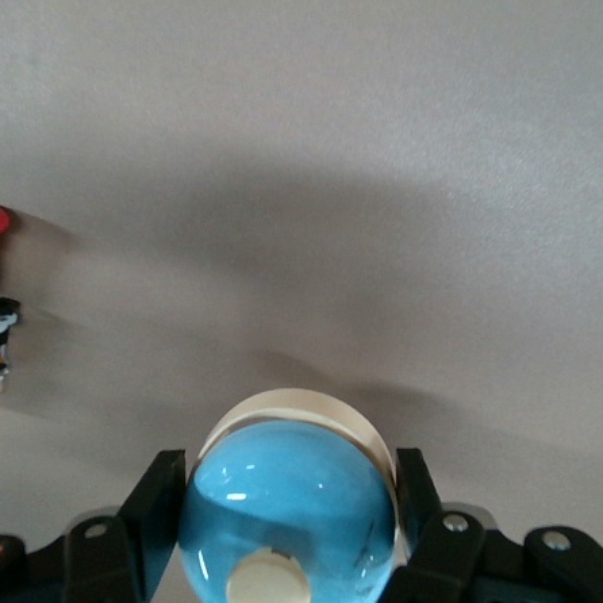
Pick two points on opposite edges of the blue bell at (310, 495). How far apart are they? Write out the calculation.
Physical size: about 5.5 cm
Edges: (185, 495), (395, 495)
Size in the image = 395 - 185 = 210 px
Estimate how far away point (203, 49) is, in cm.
17.7
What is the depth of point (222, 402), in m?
0.198
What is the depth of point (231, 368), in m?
0.195
